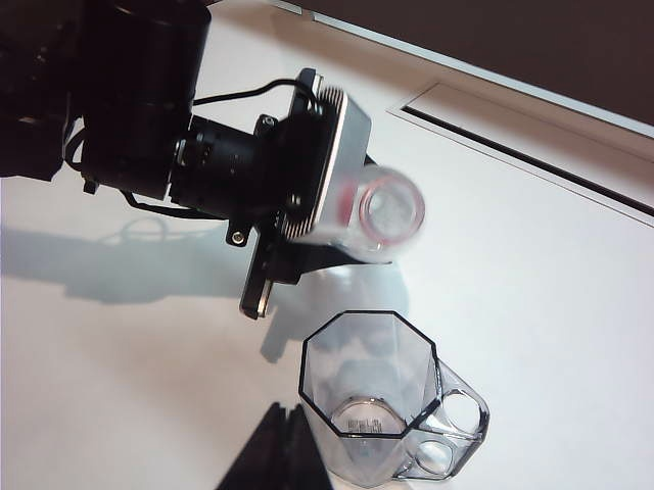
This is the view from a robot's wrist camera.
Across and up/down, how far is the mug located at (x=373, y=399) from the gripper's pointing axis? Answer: right 4 cm and down 19 cm
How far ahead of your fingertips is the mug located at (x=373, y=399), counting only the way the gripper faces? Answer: 17 cm
